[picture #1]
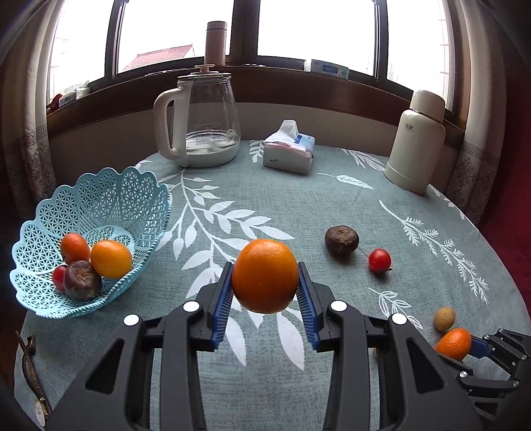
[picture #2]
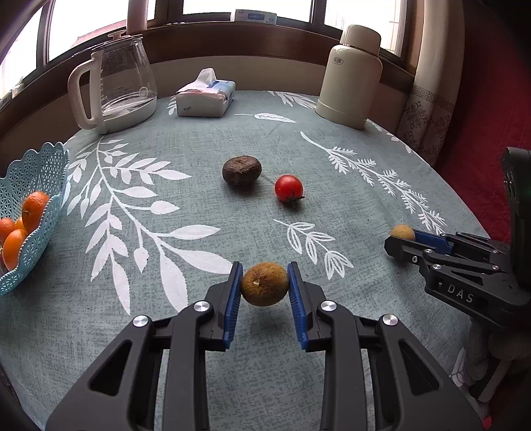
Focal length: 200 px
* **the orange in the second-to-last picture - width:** 0.03m
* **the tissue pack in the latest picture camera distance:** 0.31m
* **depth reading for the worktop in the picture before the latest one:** 0.29m
